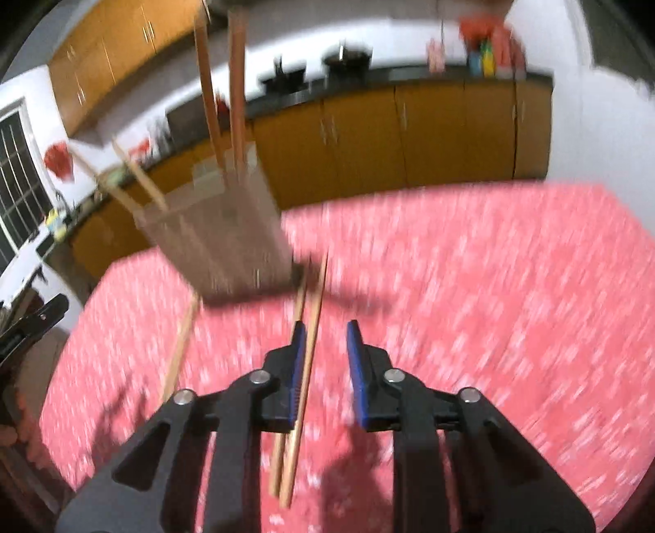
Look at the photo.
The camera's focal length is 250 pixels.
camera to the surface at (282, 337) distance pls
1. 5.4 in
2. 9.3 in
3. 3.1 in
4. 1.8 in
2
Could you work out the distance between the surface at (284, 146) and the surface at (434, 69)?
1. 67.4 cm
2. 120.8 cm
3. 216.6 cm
2
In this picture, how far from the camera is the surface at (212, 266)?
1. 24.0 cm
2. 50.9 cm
1
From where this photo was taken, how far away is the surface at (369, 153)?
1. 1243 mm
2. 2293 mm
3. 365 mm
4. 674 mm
1
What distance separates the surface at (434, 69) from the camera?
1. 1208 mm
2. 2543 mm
1
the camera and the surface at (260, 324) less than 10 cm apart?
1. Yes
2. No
2
